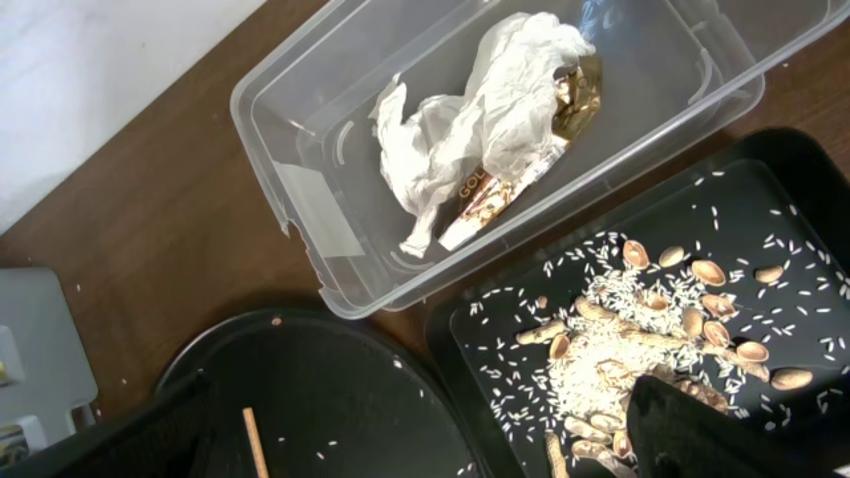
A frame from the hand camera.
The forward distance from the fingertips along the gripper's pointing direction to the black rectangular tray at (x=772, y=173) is 8.1 inches.
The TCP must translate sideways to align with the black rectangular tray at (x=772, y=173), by 9.1 inches to the right.
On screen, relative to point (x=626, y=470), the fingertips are higher.
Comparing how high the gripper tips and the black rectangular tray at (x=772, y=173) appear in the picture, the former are lower.
